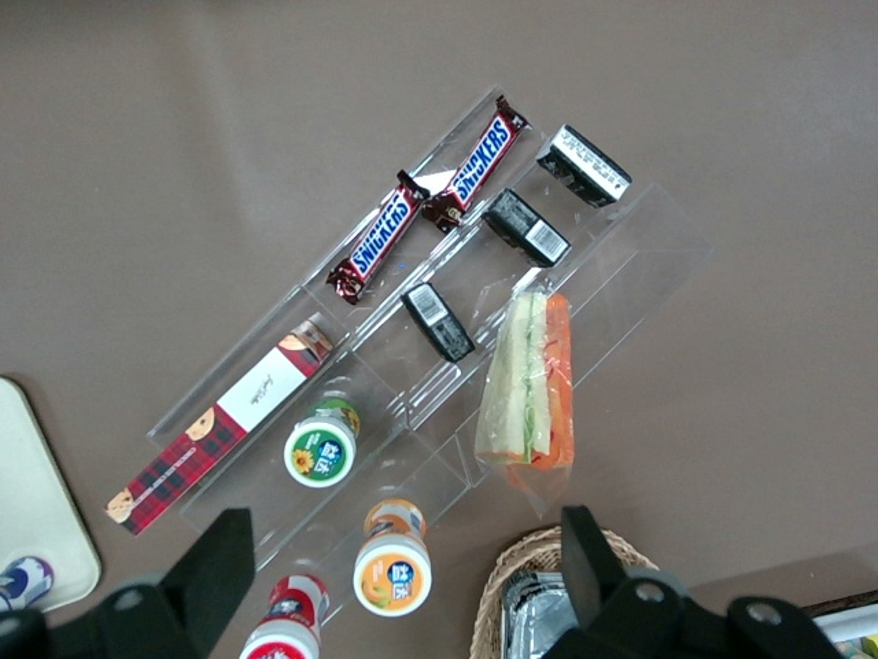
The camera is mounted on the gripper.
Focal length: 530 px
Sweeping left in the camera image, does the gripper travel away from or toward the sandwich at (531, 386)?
away from
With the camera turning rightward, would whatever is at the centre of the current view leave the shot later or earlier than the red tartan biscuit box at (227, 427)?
later
